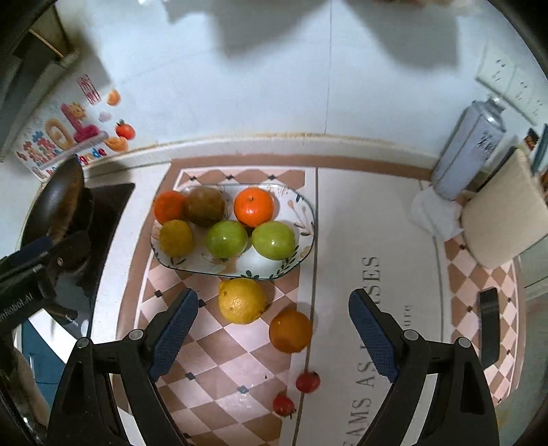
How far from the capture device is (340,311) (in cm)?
27.7

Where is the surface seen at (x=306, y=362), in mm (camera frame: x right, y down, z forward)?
(46, 177, 250)

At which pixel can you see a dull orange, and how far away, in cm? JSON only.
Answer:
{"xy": [290, 331], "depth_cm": 22.7}

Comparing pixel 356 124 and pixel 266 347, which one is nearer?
pixel 266 347

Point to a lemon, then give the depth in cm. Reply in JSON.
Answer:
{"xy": [241, 300], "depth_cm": 24.1}

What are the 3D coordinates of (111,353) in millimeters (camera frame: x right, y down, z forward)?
(-63, 47, 55)

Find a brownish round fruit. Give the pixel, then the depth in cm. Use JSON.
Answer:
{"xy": [206, 206], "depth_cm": 30.3}

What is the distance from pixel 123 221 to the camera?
0.390 meters

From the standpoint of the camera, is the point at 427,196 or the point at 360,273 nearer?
the point at 360,273

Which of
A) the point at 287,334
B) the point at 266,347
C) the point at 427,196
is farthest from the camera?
the point at 427,196

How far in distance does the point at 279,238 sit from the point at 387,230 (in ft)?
0.625

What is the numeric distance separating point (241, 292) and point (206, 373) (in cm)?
14.7

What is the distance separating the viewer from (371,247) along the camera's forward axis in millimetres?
313

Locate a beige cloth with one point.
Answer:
(503, 205)

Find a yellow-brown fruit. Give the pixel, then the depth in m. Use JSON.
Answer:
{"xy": [176, 237], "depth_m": 0.291}

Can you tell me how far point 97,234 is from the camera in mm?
378

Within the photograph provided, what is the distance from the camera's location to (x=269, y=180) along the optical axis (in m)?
0.388

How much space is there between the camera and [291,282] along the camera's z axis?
0.303 meters

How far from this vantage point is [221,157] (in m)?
0.428

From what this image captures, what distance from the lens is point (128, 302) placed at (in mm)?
308

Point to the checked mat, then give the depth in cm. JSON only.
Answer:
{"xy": [219, 373], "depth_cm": 25.2}

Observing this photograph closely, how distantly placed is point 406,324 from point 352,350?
3.70 inches

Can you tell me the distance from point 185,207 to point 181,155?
0.643 ft
